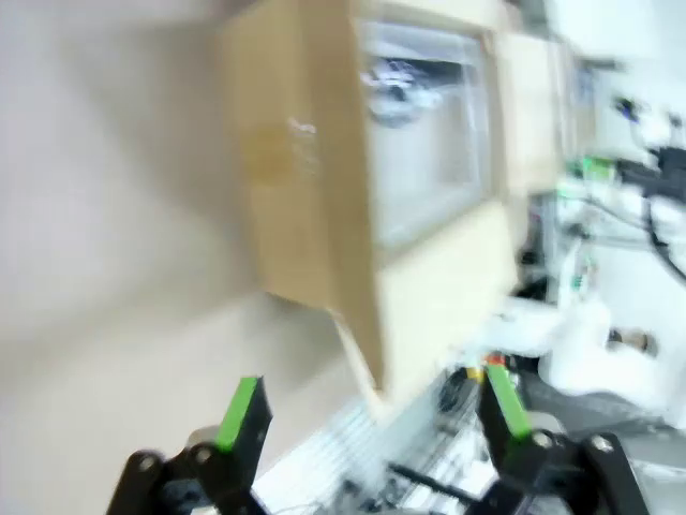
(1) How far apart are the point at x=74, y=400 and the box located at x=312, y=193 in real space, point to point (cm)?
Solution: 26.0 cm.
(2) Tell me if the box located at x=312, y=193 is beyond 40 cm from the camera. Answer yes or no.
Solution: No.
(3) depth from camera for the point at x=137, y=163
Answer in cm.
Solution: 26.9 cm.
